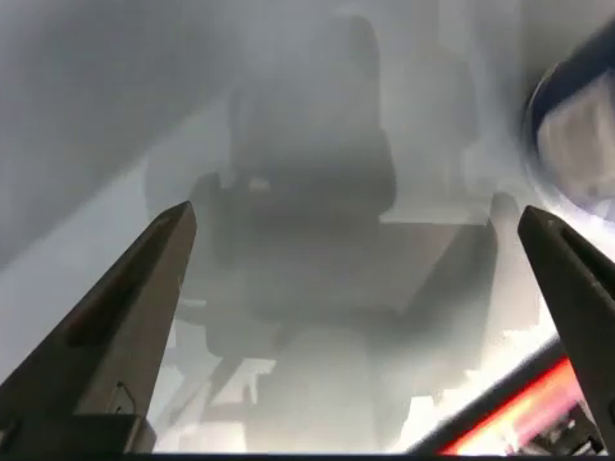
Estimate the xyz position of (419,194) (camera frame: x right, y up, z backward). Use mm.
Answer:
(38, 12, -138)

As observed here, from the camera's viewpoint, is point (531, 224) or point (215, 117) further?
point (215, 117)

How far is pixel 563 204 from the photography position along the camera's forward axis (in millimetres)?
132

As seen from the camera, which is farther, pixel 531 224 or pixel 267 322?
pixel 267 322

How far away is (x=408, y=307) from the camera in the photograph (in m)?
0.136

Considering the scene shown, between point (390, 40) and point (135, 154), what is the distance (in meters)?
0.098

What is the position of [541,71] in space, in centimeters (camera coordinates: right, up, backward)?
(7.7, 5.3, -13.5)

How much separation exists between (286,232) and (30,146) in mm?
101

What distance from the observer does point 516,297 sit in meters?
0.132

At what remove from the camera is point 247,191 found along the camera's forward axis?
0.147 m

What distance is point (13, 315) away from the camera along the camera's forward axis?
156 mm

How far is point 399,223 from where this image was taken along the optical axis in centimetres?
13.9

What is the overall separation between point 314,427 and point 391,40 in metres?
0.133

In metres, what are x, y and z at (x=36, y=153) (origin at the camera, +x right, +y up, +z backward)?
(-0.099, 0.028, -0.159)

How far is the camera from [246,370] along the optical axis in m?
0.142

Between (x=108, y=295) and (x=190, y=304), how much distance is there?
0.056 m

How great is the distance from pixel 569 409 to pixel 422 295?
2.56 inches

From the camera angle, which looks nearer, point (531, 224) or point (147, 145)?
point (531, 224)

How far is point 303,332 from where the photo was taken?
141 millimetres

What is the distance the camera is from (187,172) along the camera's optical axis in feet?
0.493

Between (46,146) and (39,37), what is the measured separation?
4.1cm
